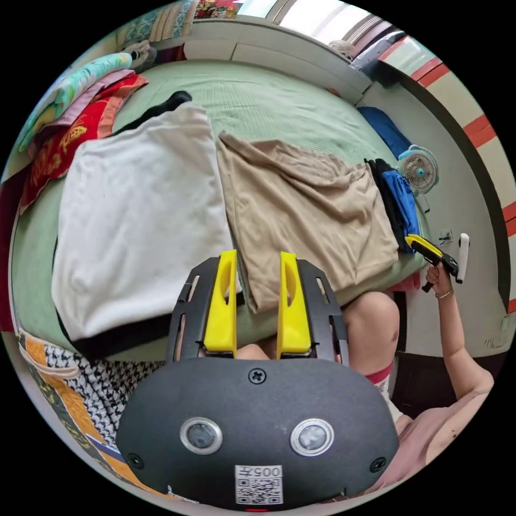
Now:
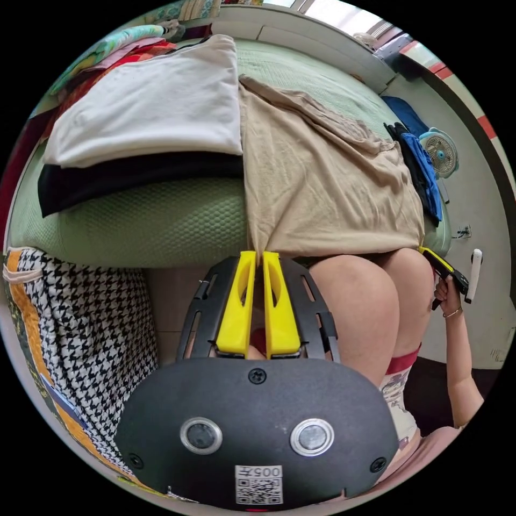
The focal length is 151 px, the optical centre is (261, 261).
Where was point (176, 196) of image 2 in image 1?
hidden
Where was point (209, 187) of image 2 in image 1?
hidden
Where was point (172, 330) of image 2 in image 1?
hidden
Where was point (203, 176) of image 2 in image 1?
hidden
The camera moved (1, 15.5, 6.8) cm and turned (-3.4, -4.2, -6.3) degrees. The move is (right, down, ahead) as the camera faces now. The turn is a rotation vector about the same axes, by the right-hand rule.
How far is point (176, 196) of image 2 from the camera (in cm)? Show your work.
In image 1: hidden, so can't triangulate
Depth by eye ≈ 15.8 cm
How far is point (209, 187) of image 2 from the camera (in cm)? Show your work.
In image 1: hidden, so can't triangulate
Depth by eye ≈ 16.9 cm
